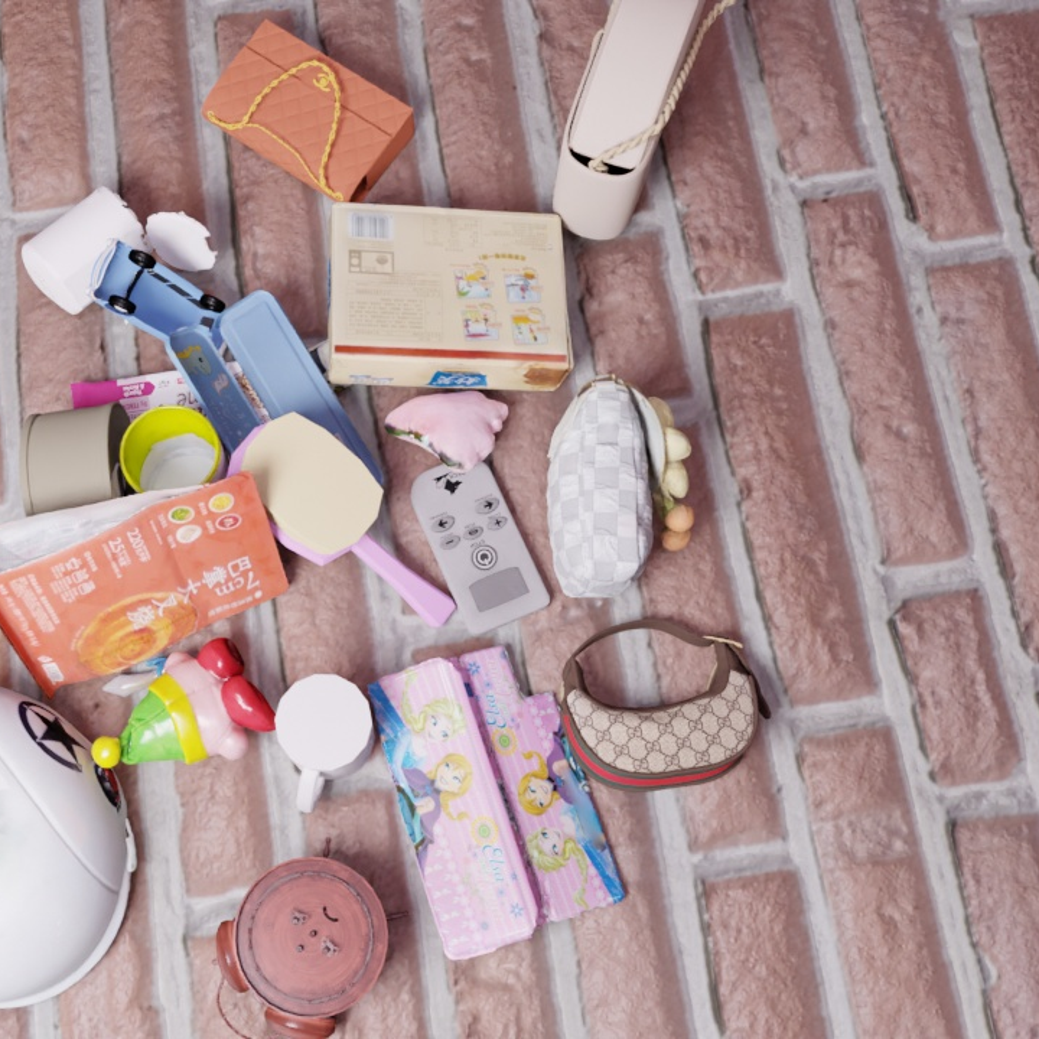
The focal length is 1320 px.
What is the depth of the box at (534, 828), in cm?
106.2
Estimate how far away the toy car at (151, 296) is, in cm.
115.7
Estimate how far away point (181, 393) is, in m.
1.173
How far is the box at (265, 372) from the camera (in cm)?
114.3
